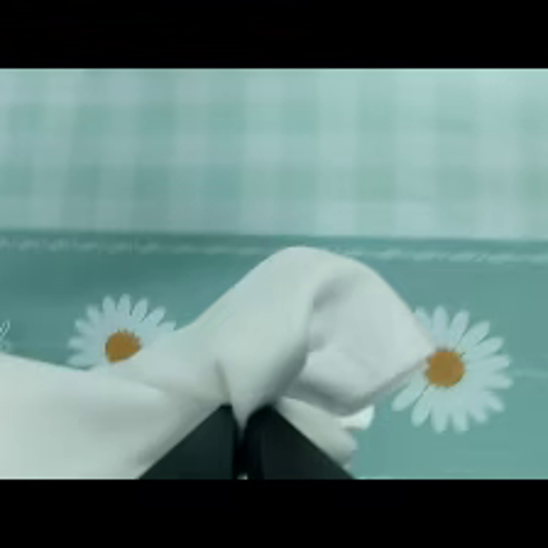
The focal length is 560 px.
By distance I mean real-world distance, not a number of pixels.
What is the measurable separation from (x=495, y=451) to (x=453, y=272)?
169mm

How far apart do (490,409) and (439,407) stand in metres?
0.044

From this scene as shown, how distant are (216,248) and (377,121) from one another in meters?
0.222

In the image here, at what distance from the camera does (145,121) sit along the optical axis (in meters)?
0.638

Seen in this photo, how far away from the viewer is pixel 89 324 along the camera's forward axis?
1.938ft

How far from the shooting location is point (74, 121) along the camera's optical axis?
649mm

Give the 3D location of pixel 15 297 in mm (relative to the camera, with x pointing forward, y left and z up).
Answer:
(609, 241, 9)

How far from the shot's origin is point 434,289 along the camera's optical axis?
1.784 feet

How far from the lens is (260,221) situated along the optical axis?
59.1 cm

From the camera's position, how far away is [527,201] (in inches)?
21.75

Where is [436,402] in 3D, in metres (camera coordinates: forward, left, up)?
(0.520, -0.184, -0.090)

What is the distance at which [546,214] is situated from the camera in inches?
21.51

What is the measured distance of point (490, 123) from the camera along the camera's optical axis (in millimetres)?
585

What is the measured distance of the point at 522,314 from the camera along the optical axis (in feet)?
1.723

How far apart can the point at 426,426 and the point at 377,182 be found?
0.823 ft

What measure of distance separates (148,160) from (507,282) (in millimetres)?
394

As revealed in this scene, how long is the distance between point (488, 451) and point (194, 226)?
14.12 inches

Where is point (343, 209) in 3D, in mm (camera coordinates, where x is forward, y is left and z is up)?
(581, -110, 100)
